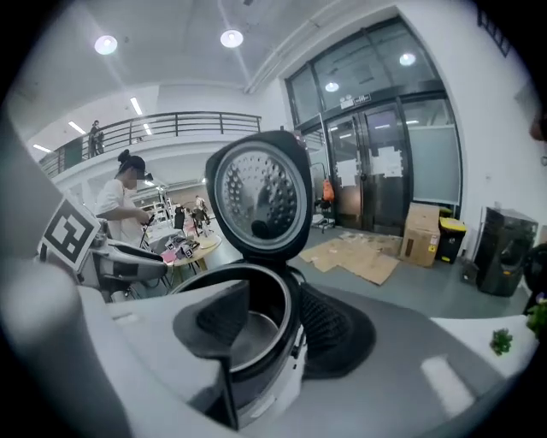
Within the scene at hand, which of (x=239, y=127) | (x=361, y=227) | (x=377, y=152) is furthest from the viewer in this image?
(x=239, y=127)

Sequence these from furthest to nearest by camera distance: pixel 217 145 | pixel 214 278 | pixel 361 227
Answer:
pixel 217 145 → pixel 361 227 → pixel 214 278

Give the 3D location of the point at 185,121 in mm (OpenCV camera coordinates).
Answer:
(-2417, -2648, 2556)

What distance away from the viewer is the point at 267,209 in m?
0.267

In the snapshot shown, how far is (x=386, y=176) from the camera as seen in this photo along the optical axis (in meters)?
1.866

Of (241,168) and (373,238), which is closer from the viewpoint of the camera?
(241,168)

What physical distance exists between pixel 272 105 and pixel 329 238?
4075mm

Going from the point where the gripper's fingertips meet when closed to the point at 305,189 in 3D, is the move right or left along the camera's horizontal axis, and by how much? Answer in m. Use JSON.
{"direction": "right", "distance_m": 0.057}

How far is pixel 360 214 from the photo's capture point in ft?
8.116

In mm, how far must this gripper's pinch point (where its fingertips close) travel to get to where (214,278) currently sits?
146

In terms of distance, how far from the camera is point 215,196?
306 millimetres

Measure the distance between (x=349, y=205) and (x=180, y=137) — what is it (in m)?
4.272

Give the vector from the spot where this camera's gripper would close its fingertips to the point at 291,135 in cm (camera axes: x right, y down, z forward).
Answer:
(3.3, -18.5, 7.3)

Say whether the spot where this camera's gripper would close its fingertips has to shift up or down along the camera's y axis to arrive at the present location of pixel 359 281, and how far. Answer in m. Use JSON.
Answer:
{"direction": "down", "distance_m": 0.636}

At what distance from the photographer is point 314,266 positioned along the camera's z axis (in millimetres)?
1680

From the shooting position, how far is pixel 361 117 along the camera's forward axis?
1.825 m

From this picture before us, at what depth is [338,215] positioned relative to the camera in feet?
9.521

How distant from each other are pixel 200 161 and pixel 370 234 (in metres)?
4.869

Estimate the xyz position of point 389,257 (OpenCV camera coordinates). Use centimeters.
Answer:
(163.9, 52.7, 145.8)

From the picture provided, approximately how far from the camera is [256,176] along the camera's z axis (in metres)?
0.248

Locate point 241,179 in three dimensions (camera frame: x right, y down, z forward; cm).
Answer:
(-7.2, -8.9, 26.7)

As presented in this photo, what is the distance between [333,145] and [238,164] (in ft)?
10.111

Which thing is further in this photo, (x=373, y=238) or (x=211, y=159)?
(x=373, y=238)

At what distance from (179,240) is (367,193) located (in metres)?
3.089

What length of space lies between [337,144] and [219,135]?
115.83 inches

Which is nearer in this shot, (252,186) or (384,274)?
(252,186)

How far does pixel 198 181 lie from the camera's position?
602.0cm
